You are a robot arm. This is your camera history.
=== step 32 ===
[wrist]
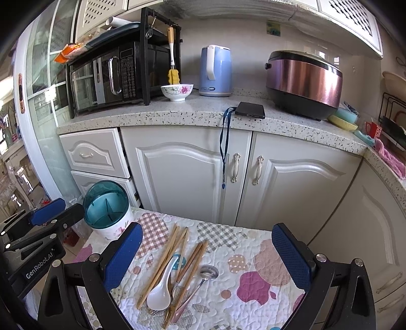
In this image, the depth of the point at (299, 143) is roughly 38.3 centimeters.
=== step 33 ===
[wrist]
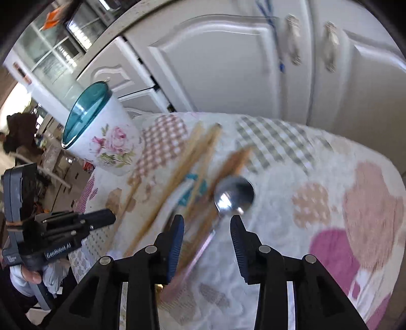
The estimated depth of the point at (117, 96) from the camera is 50.4 centimeters.
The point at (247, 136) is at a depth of 19.1 centimeters.
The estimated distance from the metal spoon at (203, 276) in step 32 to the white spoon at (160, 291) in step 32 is 9.8 centimeters.
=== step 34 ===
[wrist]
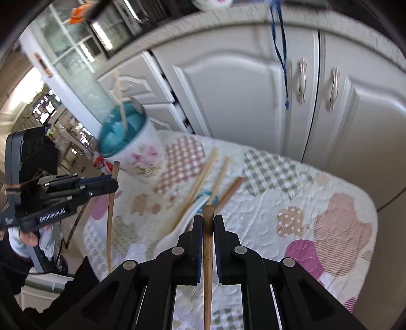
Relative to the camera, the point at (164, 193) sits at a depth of 29.5 centimeters.
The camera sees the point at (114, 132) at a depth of 28.5 centimeters.
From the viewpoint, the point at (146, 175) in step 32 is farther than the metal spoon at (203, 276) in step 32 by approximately 29.1 centimeters.
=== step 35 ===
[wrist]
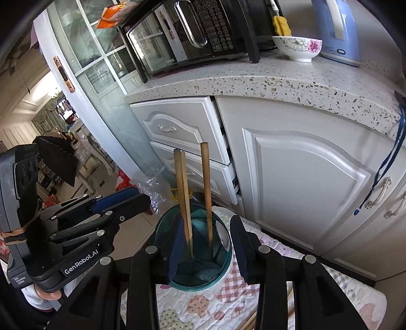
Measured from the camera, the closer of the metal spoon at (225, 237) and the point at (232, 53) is the metal spoon at (225, 237).
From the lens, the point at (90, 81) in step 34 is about 54.0 centimeters away.
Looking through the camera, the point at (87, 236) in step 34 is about 30.1 centimeters away.
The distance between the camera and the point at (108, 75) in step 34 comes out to 47.3 centimeters.
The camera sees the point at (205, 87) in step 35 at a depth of 27.9 centimeters.
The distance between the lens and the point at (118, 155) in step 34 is 22.6 centimeters.
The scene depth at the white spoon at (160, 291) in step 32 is 24.7 centimeters.
